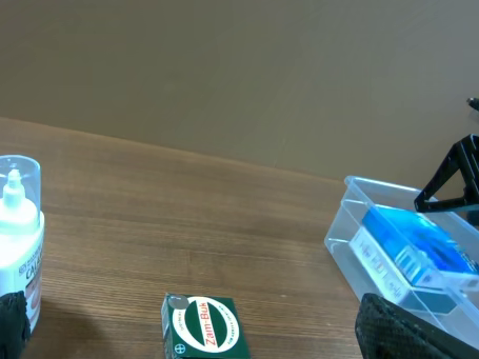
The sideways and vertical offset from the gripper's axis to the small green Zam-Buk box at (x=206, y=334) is 1.0cm to the right and 14.3cm down.
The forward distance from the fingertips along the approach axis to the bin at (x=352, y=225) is 28.7cm.
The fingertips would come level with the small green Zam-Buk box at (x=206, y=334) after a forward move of 11.6cm.
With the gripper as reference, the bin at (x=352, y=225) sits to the right.
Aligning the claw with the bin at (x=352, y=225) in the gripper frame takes 19.4cm to the right and 15.3cm down.
